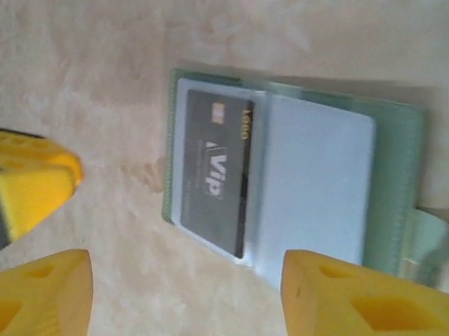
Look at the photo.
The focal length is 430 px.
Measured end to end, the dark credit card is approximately 84 millimetres.
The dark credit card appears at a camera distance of 238 millimetres.
